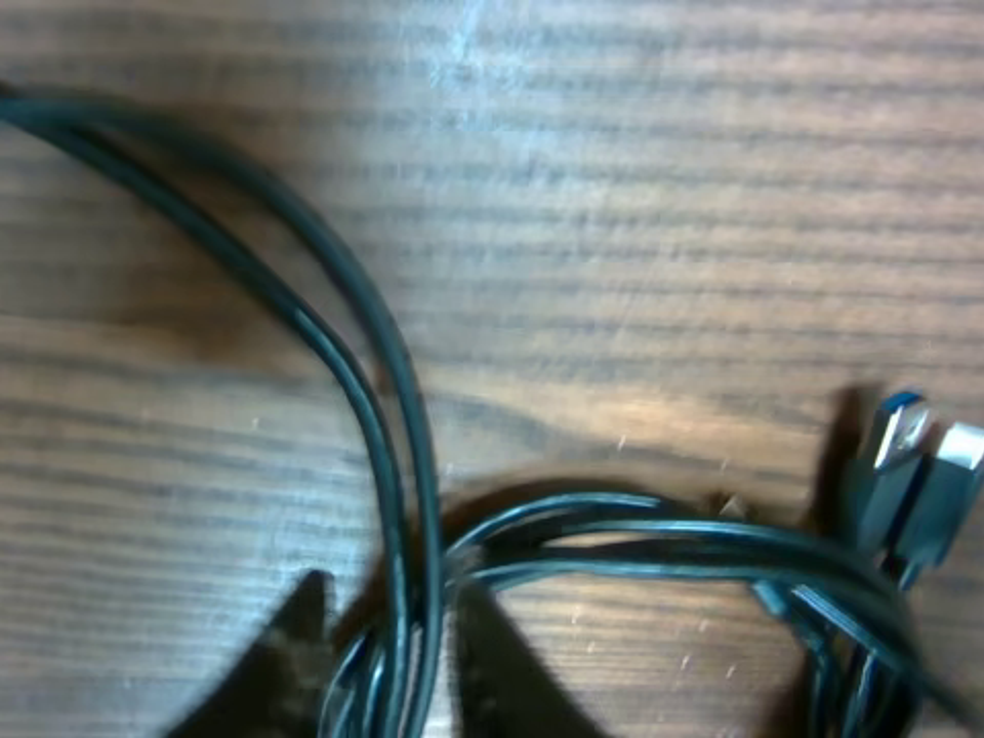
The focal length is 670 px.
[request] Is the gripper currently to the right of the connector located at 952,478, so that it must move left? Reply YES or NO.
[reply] NO
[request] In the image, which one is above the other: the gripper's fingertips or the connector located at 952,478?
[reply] the connector located at 952,478
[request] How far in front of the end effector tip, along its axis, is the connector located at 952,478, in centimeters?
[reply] 4.1 centimeters
